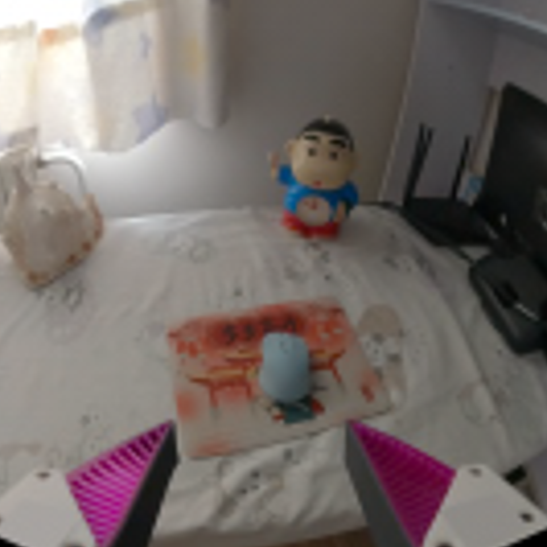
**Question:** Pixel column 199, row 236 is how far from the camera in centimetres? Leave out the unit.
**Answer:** 64.7

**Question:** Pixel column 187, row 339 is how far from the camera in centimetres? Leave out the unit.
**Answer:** 47.8

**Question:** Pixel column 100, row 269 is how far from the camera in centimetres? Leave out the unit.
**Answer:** 55.9

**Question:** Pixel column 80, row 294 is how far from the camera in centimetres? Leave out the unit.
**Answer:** 51.4

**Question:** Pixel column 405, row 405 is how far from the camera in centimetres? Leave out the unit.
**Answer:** 43.1

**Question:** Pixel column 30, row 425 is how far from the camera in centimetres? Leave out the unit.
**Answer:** 34.2

